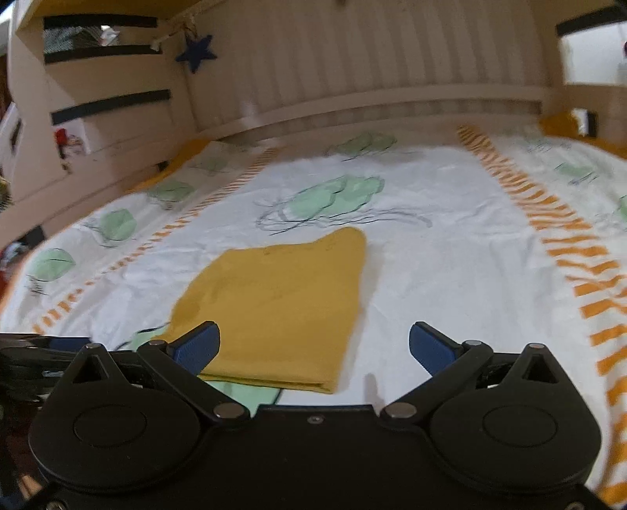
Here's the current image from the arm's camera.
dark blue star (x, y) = (195, 53)
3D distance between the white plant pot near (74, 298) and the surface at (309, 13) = not in the image
